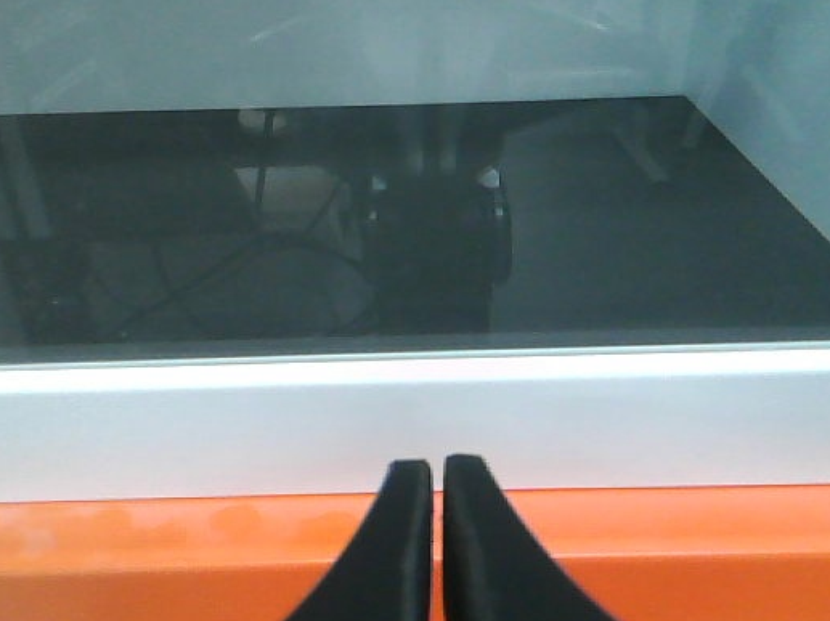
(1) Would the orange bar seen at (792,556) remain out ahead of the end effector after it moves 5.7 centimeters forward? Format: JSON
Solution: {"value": false}
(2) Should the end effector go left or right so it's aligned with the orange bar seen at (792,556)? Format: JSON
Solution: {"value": "right"}
